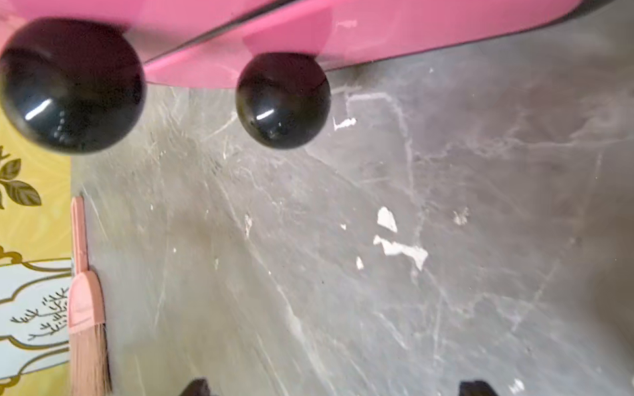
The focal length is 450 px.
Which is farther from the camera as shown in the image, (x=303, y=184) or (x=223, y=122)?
(x=223, y=122)

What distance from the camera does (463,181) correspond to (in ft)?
0.45

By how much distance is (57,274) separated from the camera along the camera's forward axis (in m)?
0.62

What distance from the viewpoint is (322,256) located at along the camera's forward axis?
0.625ft

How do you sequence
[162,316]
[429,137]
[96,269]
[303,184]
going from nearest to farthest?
[429,137] < [303,184] < [162,316] < [96,269]

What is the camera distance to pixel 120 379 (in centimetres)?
40.8

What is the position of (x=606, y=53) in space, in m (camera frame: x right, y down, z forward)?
(0.070, -0.033, 0.104)

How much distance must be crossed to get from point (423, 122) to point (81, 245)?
0.46 meters

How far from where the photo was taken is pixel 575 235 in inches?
4.46

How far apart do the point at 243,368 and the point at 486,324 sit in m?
0.15

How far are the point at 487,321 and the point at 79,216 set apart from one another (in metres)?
0.48

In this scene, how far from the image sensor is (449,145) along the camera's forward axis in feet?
0.46

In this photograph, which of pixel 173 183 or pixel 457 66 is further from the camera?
pixel 173 183

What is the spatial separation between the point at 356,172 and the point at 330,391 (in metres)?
0.08

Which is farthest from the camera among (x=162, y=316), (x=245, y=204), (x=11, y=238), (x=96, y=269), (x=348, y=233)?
(x=11, y=238)

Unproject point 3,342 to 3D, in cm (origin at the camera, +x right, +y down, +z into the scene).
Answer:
(-38.5, 16.2, 58.6)

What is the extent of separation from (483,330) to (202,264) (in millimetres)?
185

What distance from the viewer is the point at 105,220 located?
1.433 feet

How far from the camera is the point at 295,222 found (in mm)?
204

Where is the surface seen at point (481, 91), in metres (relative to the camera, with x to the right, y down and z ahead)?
(0.049, -0.030, 0.130)

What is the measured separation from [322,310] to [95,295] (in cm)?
33.7

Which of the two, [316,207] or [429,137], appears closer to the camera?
[429,137]

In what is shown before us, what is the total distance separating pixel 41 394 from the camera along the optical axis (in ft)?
2.01
